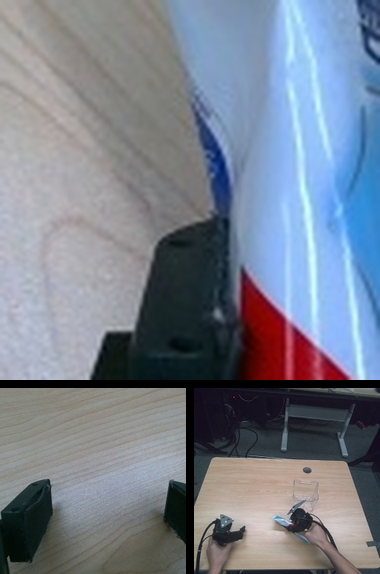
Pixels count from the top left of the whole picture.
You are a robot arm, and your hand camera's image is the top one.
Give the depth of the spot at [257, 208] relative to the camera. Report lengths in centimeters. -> 8.3 centimeters
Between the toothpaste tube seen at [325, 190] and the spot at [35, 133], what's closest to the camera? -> the toothpaste tube seen at [325, 190]
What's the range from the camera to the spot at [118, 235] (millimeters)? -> 126 millimeters
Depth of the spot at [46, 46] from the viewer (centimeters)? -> 13.6 centimeters
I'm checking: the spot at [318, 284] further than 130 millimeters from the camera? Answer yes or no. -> no
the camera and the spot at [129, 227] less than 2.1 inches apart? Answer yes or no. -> no
